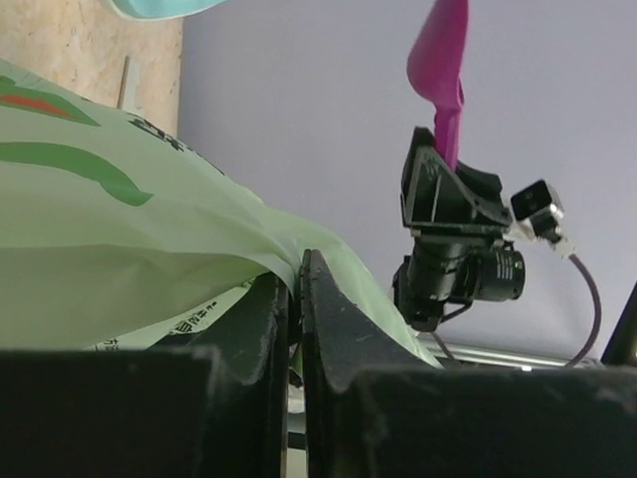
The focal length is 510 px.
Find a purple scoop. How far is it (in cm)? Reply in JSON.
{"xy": [433, 59], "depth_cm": 39.6}
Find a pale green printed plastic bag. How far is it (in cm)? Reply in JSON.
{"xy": [10, 222], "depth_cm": 13.7}
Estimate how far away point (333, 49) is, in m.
0.893
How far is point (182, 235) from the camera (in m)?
0.135
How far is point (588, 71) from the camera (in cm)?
88.1
